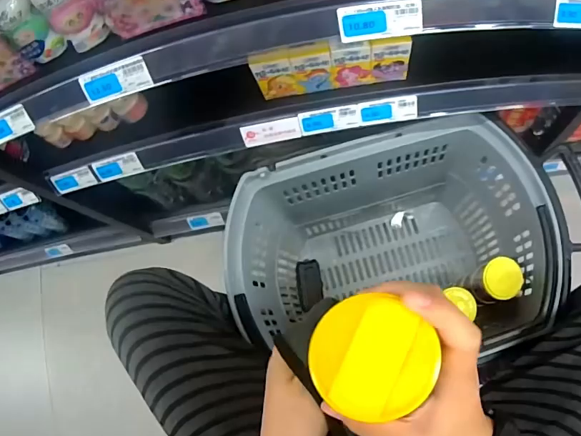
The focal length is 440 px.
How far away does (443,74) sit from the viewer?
53.0cm

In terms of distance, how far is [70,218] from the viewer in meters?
0.961

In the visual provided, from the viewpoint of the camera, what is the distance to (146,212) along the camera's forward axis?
1.048 meters

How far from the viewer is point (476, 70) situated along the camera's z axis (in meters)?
0.526

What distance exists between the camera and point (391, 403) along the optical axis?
0.642 ft

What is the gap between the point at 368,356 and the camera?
205 mm

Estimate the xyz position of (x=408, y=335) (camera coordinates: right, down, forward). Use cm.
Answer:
(5.8, 5.8, 20.5)

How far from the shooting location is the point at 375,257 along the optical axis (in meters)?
0.929

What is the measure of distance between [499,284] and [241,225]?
0.396 m

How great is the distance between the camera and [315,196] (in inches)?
29.42

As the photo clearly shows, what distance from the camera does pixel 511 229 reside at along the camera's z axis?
2.211ft

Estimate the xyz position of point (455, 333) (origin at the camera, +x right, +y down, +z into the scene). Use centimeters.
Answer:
(8.2, 5.7, 20.1)

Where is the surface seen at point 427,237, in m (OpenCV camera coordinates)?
(0.292, 0.041, 0.909)
